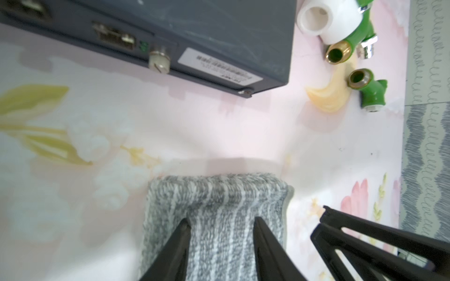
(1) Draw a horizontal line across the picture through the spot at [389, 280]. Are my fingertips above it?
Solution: yes
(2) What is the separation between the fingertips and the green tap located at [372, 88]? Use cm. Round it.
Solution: 27 cm
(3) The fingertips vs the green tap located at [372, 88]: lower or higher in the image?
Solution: lower
